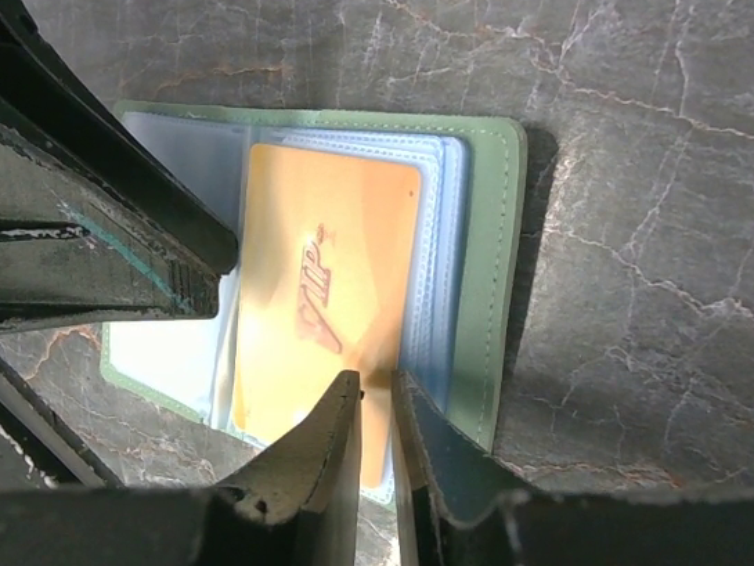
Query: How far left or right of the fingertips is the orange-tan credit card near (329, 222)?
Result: Left 0.5 inches.
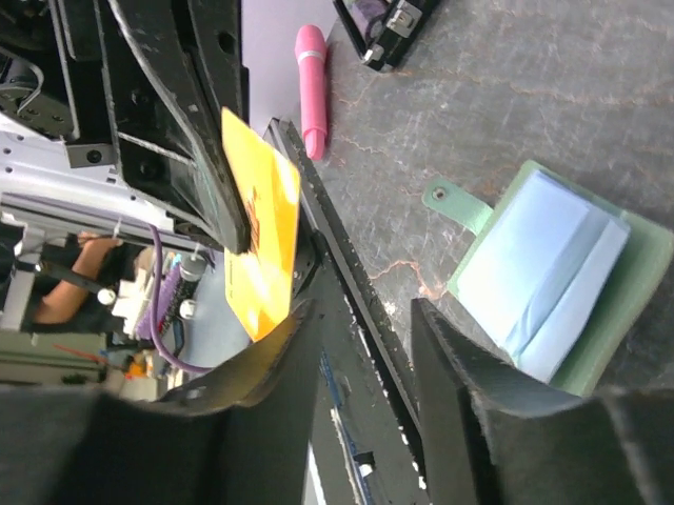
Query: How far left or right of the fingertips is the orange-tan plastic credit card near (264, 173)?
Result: Left 1.2 inches.
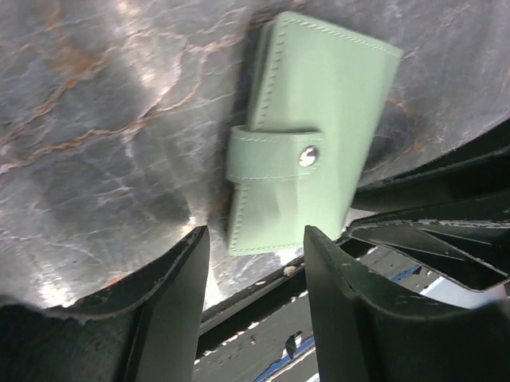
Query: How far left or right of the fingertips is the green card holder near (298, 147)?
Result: Right 0.7 inches.
